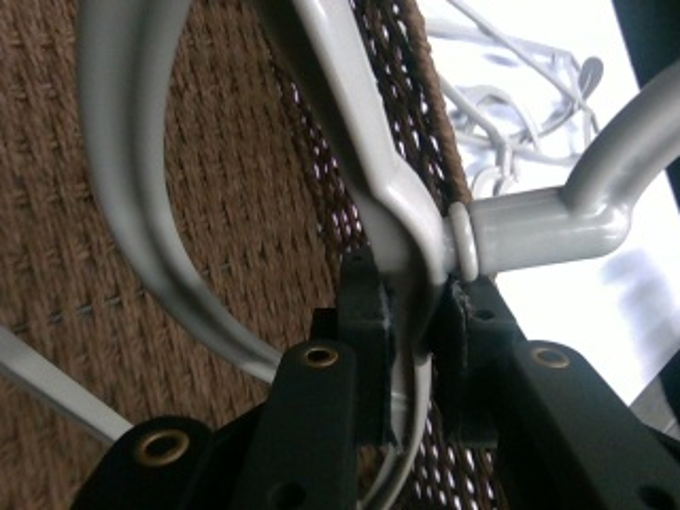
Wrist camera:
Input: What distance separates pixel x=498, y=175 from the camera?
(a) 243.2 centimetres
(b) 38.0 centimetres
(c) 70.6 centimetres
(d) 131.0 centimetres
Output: b
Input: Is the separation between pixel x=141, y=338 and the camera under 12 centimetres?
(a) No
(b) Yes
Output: a
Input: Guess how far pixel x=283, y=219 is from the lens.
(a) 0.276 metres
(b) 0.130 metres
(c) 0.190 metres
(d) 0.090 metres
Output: a
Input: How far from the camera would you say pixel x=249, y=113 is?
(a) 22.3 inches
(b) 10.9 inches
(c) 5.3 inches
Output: b
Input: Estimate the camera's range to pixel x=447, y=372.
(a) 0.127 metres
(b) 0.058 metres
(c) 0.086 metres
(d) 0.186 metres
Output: c
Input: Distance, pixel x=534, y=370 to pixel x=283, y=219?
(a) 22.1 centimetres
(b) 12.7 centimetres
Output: a
